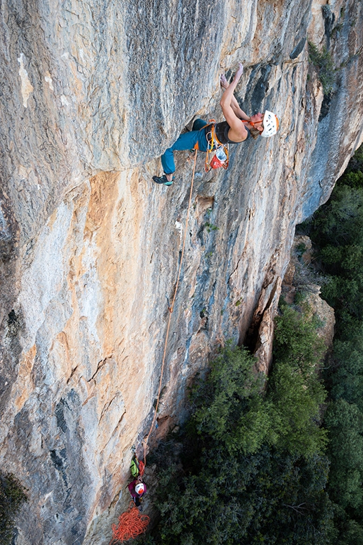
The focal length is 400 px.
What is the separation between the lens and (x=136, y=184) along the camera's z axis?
4807mm

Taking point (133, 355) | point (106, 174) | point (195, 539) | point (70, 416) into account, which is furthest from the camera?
point (195, 539)

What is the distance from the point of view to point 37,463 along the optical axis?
4929mm

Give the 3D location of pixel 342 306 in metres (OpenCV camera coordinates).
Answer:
(5.78, 1.21, 14.24)

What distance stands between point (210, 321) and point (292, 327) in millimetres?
3442

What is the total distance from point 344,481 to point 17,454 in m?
10.5

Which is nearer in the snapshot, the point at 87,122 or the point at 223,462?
the point at 87,122

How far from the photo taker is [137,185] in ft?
15.9

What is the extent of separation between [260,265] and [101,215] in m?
5.90

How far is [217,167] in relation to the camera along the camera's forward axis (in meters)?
5.92

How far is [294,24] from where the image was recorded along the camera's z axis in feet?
21.7

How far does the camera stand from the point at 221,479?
27.5 feet

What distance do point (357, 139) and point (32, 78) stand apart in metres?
11.4

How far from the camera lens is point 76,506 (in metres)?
5.87

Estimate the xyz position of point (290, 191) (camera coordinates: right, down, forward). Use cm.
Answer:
(274, -202, 979)

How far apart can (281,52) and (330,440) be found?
10.1 m

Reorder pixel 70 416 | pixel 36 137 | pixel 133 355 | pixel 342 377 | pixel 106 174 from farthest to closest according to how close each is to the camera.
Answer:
pixel 342 377
pixel 133 355
pixel 70 416
pixel 106 174
pixel 36 137

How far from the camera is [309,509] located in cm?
985

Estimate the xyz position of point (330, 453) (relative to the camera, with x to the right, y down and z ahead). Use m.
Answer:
(4.45, 5.37, 12.13)

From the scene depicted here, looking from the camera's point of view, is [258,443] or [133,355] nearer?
[133,355]

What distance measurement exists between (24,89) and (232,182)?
446cm

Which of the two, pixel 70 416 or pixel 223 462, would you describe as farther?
pixel 223 462

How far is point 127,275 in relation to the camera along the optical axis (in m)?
5.26
